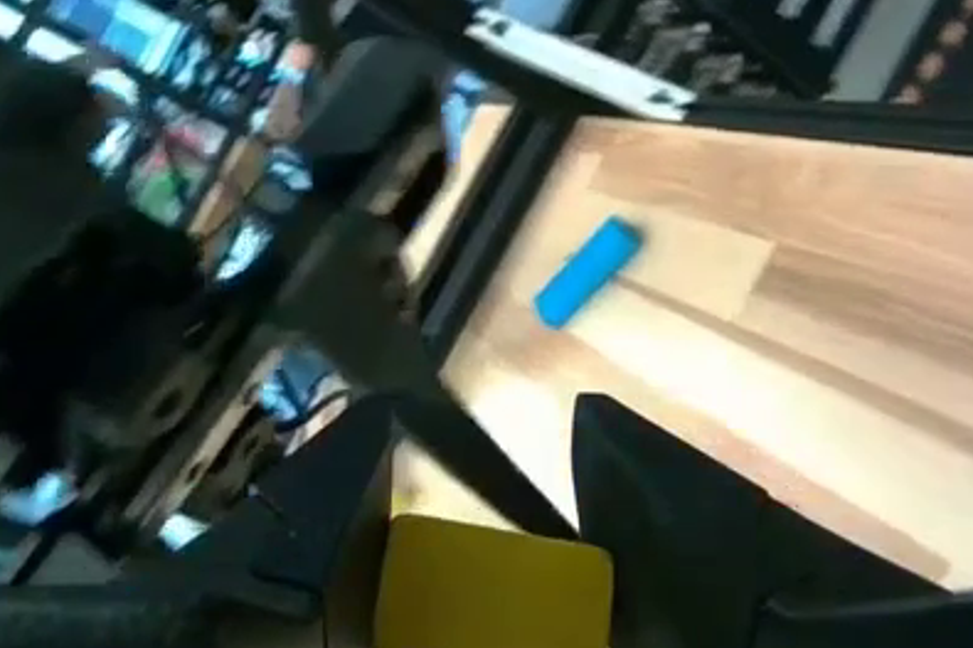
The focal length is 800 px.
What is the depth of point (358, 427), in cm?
9.1
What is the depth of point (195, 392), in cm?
16.1
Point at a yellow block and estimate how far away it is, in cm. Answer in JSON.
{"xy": [496, 597], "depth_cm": 8.9}
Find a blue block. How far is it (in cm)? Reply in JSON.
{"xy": [612, 245], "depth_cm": 46.7}
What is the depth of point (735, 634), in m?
0.061
